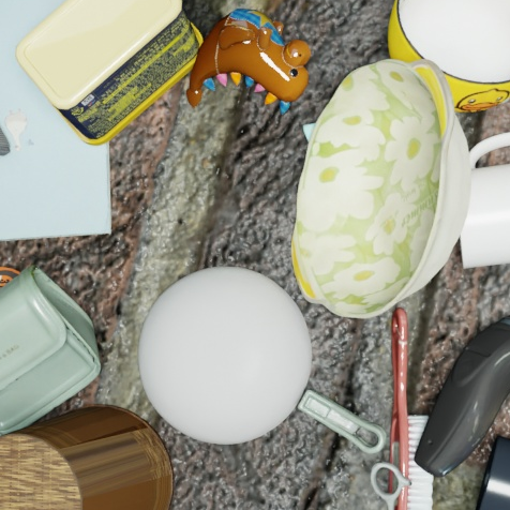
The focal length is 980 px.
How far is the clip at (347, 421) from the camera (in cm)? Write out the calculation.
Opposite edges: (301, 398), (384, 446)
Actual size across the line of sight ≈ 7.7 cm
Size in pixels = sqrt((384 - 301)^2 + (446 - 398)^2) = 96 px
Distance = focal length * actual size / size in pixels = 980 * 7.7 / 96 = 78.6 cm
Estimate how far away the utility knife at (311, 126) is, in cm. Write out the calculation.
Opposite edges: (302, 132), (482, 110)
Actual size across the line of sight ≈ 14.6 cm
Size in pixels = sqrt((482 - 302)^2 + (132 - 110)^2) = 181 px
Distance = focal length * actual size / size in pixels = 980 * 14.6 / 181 = 79.0 cm
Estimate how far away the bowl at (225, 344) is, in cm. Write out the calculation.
Opposite edges: (224, 266), (224, 444)
Actual size across the line of sight ≈ 14.6 cm
Size in pixels = 444 - 266 = 178 px
Distance = focal length * actual size / size in pixels = 980 * 14.6 / 178 = 80.4 cm
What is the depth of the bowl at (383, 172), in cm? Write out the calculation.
Opposite edges: (399, 60), (368, 317)
Actual size across the line of sight ≈ 19.4 cm
Size in pixels = sqrt((399 - 368)^2 + (317 - 60)^2) = 259 px
Distance = focal length * actual size / size in pixels = 980 * 19.4 / 259 = 73.4 cm
